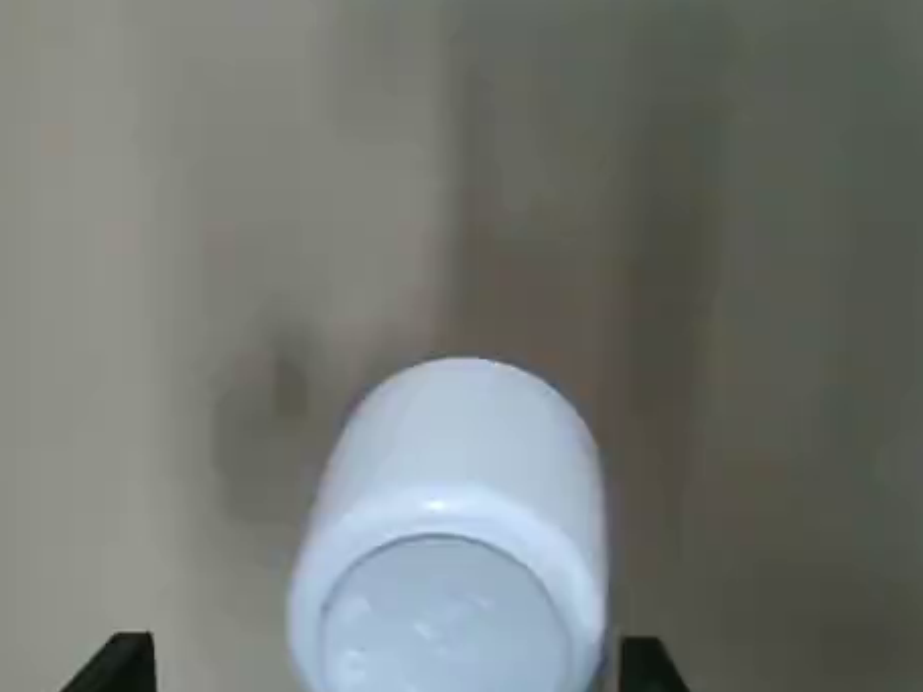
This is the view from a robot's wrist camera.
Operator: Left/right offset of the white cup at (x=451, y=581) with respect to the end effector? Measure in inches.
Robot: 0.5 right
